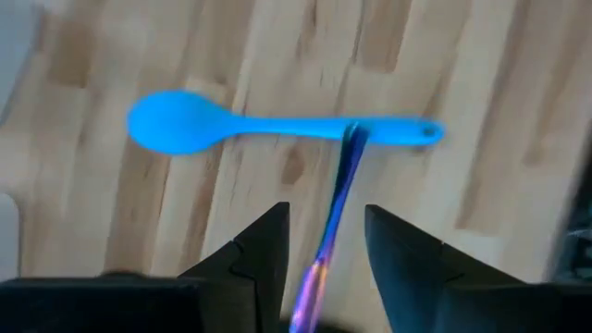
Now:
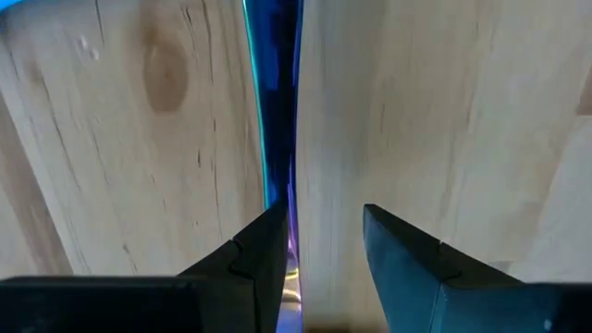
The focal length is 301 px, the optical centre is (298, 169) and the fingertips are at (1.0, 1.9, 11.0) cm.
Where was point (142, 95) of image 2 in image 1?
[280, 175]
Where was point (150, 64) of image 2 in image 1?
[288, 164]
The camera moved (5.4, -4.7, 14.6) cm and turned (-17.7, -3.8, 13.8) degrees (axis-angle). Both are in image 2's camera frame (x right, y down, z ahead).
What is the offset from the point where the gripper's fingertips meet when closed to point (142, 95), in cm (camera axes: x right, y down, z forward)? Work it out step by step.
In image 1: (280, 175)
Lens distortion: small
Corrected for the turn = (280, 175) rotated by (17.7, 3.8, -13.8) degrees = (290, 82)
Shift in x = 290 - 142 = 148 px
Pixels from centre = 290 - 298 = -8 px
Depth = (focal length * move right - pixels from centre * move ahead) / shift = (301 * 5.4 - (-8) * 14.6) / 148 = (1625.4 - (-116.8)) / 148 = 1742.2 / 148 = 11.8 cm
Right of the camera = (x - centre x) * depth / focal length = (142 - 298) * 11.8 / 301 = -6.1 cm
Down from the camera = (y - centre y) * depth / focal length = (95 - 169) * 11.8 / 301 = -2.9 cm
Offset = (right, down, depth) - fingertips = (-6.1, -2.9, 11.8) - (1.0, 1.9, 11.0) = (-7.1, -4.8, 0.8) cm
Would the fingertips close on that exact spot? no
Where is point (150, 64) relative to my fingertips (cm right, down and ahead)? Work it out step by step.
In image 1: (288, 164)
Lens distortion: small
Corrected for the turn = (288, 164) rotated by (17.7, 3.8, -13.8) degrees = (295, 69)
Shift in x = 295 - 150 = 145 px
Pixels from centre = 295 - 298 = -3 px
Depth = (focal length * move right - pixels from centre * move ahead) / shift = (301 * 5.4 - (-3) * 14.6) / 145 = (1625.4 - (-43.8)) / 145 = 1669.2 / 145 = 11.5 cm
Right of the camera = (x - centre x) * depth / focal length = (150 - 298) * 11.5 / 301 = -5.7 cm
Down from the camera = (y - centre y) * depth / focal length = (64 - 169) * 11.5 / 301 = -4.0 cm
Offset = (right, down, depth) - fingertips = (-5.7, -4.0, 11.5) - (1.0, 1.9, 11.0) = (-6.7, -5.9, 0.5) cm
Would the fingertips close on that exact spot? no
